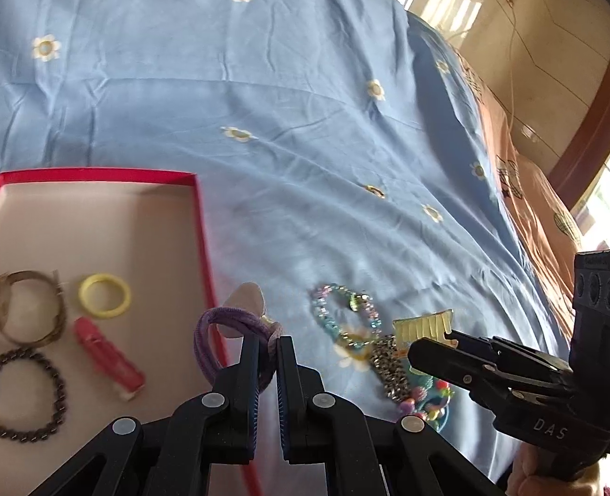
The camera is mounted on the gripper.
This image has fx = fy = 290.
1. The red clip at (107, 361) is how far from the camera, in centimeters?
Approx. 13.2 centimeters.
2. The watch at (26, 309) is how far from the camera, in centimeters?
Approx. 12.6 centimeters.
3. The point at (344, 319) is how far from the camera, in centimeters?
Approx. 24.4 centimeters.
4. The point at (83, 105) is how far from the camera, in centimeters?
Approx. 27.4 centimeters.
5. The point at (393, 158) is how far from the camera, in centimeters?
Approx. 54.6 centimeters.
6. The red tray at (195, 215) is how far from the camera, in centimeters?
Approx. 23.6 centimeters.
